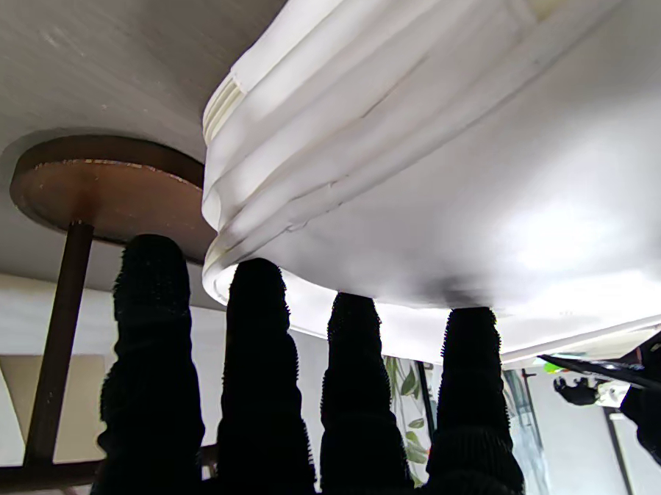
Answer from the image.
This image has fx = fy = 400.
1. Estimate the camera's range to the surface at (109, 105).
About 18cm
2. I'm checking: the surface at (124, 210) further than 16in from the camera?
No
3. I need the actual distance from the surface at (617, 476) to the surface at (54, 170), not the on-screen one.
About 314cm
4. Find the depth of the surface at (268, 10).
About 14cm
